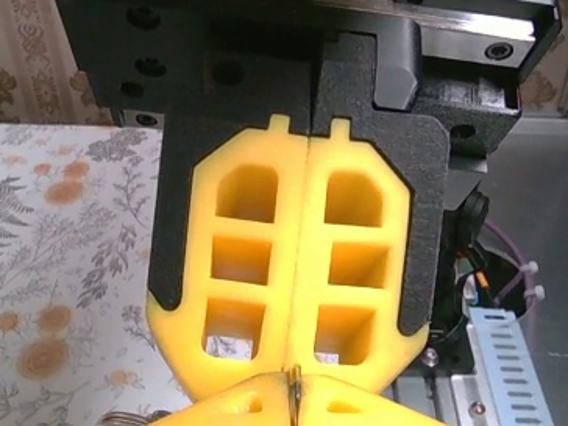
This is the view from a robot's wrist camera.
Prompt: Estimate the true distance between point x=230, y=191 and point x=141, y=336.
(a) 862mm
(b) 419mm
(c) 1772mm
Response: (b)

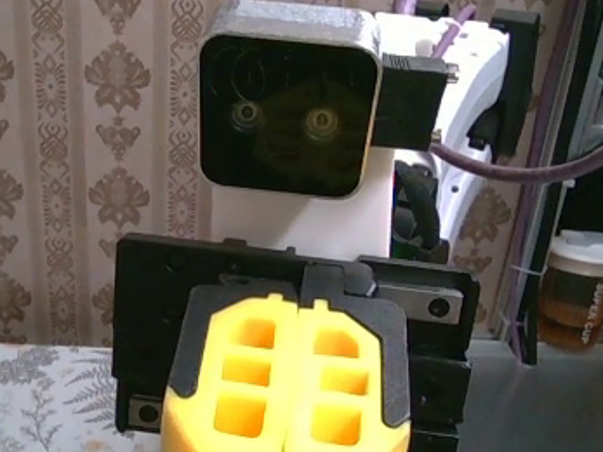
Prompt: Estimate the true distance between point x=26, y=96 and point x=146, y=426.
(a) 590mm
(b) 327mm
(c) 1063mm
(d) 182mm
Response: (a)

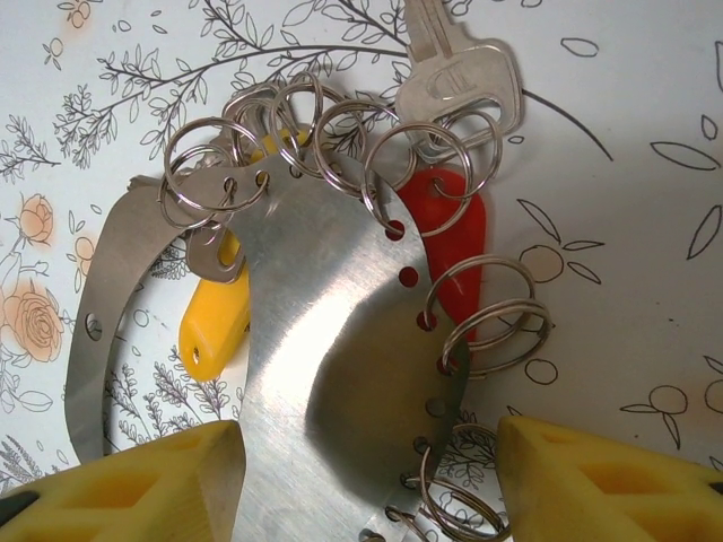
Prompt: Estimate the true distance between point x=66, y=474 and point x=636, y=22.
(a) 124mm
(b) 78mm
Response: (a)

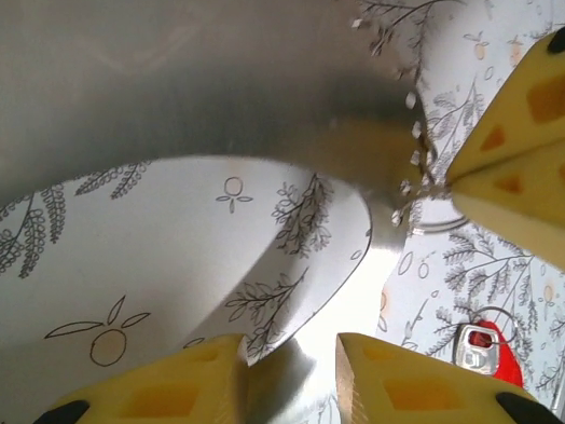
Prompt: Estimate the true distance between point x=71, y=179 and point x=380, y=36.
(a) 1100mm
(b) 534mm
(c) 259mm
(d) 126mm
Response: (d)

